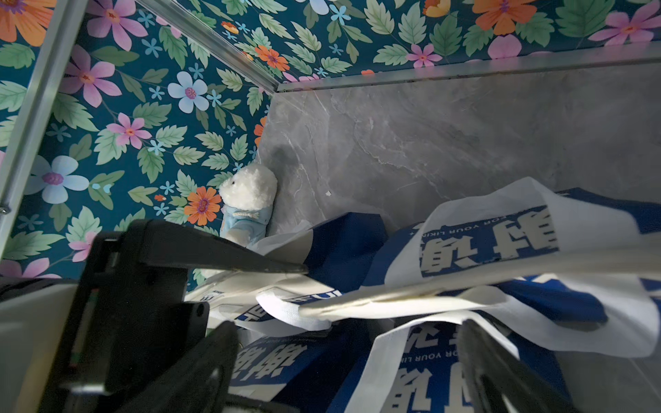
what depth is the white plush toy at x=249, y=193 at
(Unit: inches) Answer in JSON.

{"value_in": 19.4}

